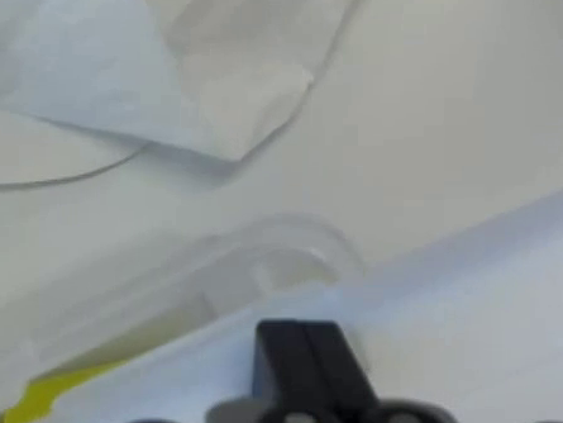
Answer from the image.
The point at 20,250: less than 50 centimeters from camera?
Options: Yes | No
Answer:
Yes
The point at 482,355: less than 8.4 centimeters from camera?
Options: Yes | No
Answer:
No
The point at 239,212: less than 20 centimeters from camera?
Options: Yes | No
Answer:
No
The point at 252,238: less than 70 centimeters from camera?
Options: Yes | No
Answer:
Yes
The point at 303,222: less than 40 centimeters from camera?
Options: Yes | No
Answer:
Yes
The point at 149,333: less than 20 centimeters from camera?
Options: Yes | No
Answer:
No
